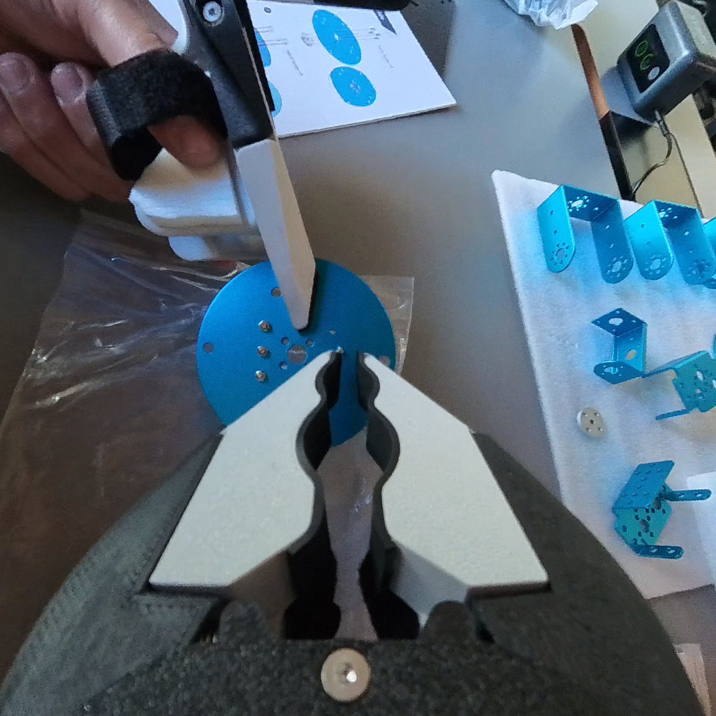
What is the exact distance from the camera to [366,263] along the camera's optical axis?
10.25 inches

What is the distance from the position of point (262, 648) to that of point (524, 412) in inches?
9.54

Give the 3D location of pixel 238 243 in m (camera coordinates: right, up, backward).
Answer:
(-0.053, 0.049, -0.184)

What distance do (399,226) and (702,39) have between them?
0.387 m

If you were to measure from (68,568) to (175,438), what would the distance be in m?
0.065

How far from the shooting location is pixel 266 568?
0.205 ft

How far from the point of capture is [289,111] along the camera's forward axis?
11.22 inches

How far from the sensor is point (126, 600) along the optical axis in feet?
0.188

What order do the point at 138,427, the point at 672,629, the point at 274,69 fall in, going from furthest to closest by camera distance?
the point at 274,69 > the point at 672,629 > the point at 138,427

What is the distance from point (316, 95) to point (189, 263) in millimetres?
164

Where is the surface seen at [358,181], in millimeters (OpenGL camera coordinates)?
(0, 117, -284)

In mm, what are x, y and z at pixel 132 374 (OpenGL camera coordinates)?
(-107, -9, -189)

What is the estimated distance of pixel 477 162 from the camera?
0.334 metres

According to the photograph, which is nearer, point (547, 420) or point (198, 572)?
point (198, 572)

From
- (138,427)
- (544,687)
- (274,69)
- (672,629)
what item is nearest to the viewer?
(544,687)

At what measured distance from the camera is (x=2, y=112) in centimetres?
16.2

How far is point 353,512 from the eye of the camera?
19.7 centimetres

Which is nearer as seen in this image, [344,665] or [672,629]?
[344,665]

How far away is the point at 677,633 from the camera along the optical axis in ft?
0.768

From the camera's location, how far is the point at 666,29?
16.74 inches

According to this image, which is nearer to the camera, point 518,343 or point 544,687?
point 544,687

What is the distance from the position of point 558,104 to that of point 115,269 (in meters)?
0.415

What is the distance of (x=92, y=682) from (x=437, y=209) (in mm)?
306
